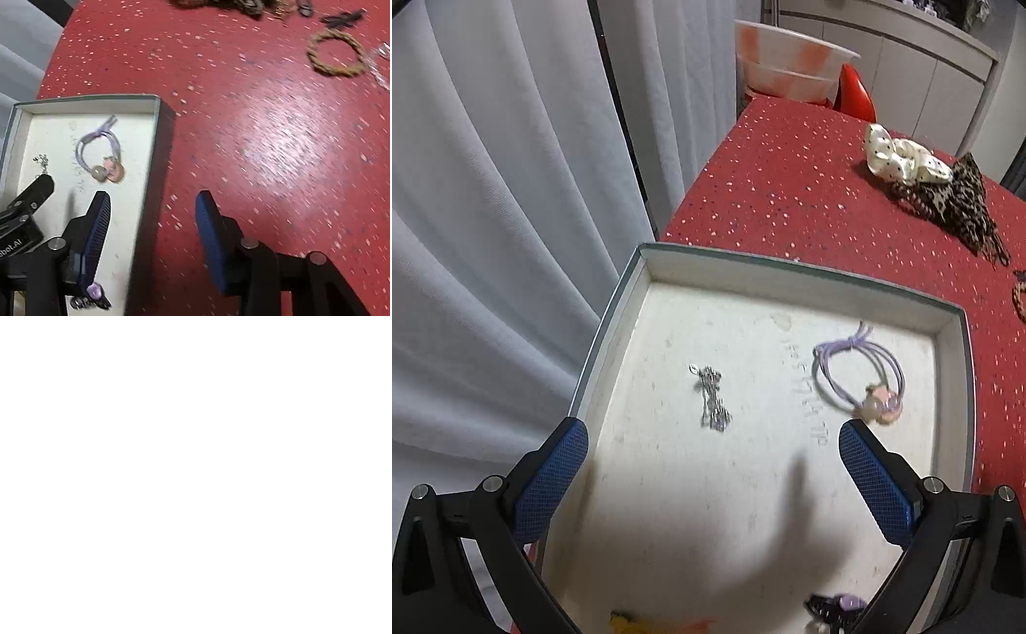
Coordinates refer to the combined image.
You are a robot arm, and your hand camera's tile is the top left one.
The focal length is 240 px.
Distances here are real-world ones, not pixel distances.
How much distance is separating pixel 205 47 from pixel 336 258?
217mm

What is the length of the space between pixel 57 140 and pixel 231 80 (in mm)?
195

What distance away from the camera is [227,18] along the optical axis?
0.213 m

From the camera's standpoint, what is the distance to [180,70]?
0.708 feet

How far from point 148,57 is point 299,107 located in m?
0.155

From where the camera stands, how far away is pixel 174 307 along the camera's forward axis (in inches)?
7.01

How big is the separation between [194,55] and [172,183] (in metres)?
0.122

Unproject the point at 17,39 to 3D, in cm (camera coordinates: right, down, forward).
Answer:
(-34.6, -23.7, 33.8)

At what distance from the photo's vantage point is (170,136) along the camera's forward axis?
20.2 cm

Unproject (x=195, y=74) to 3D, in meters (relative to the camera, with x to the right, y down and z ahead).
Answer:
(0.003, -0.076, 0.211)

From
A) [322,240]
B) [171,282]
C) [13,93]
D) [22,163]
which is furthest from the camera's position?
[13,93]

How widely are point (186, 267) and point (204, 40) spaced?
207 mm

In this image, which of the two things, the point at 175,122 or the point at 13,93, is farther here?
the point at 13,93

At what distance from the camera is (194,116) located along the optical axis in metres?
0.204

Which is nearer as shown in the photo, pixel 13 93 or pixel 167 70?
pixel 167 70

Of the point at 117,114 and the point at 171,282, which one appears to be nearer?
the point at 171,282

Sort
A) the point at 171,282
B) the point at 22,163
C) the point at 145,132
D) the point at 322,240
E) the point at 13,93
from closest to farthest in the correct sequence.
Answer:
the point at 322,240
the point at 171,282
the point at 145,132
the point at 22,163
the point at 13,93

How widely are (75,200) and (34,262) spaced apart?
171 mm

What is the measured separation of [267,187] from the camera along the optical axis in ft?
0.585

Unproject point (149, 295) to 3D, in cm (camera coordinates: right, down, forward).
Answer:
(-3.5, 12.3, 18.5)

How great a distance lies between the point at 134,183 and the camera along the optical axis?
0.671 ft

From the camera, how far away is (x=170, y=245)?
7.47 inches

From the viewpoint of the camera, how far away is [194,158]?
19.8cm
